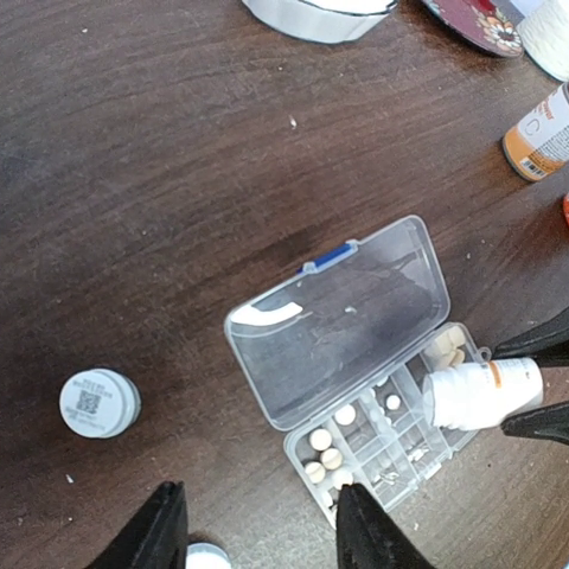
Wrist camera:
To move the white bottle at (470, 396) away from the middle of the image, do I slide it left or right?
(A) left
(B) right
B
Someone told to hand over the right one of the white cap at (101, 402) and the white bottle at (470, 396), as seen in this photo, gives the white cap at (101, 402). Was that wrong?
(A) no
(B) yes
B
